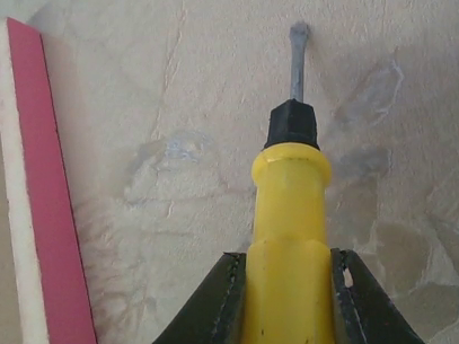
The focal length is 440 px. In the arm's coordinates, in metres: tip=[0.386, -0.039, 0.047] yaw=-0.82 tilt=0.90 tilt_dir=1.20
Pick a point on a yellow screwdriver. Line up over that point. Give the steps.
Yellow screwdriver: pixel (284, 217)
Spot straight below the gripper: (289, 277)
Gap right in the image ≈ 0.003 m
Gap up in the image ≈ 0.012 m
Image right, in the arm's axes = (cos(yaw), sin(yaw)) = (cos(-0.82), sin(-0.82)) = (0.682, -0.731)
Image up, in the arm's axes = (-sin(yaw), cos(yaw)) = (0.731, 0.682)
Move = gap right * image right + gap up * image up = 0.003 * (0.682, -0.731) + 0.012 * (0.731, 0.682) = (0.011, 0.006) m
Target = tip + move = (0.386, -0.039) + (0.011, 0.006) = (0.397, -0.033) m
Length of the move = sqrt(0.011^2 + 0.006^2) = 0.013 m
Lined up before moving (within 0.02 m)? 0.013 < 0.02, so yes
